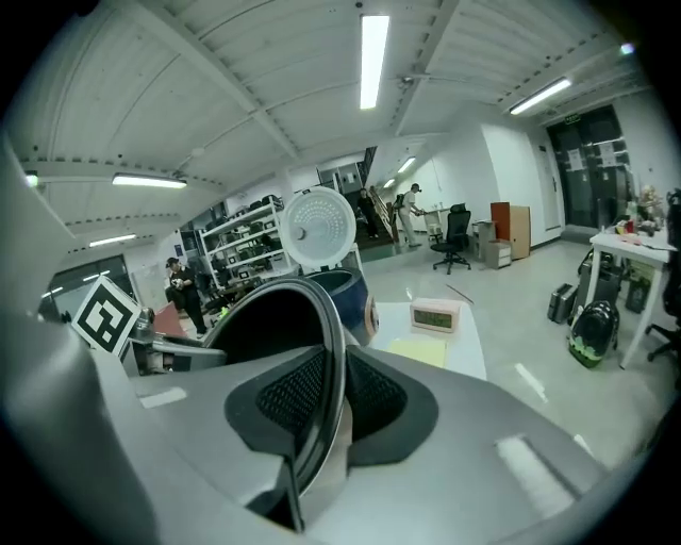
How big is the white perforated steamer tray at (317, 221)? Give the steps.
True span ≈ 26.3 cm
Edges: (318, 187), (318, 267)
Apparent span = 267 − 187 = 80 px
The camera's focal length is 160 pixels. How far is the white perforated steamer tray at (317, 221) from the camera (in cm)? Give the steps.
Distance from the camera = focal length × true span / apparent span = 160 × 26.3 / 80 = 52.6 cm
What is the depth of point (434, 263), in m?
2.888
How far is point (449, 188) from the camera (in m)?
3.125
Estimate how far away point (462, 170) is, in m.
2.508
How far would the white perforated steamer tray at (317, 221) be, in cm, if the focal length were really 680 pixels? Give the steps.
Distance from the camera = focal length × true span / apparent span = 680 × 26.3 / 80 = 223.6 cm
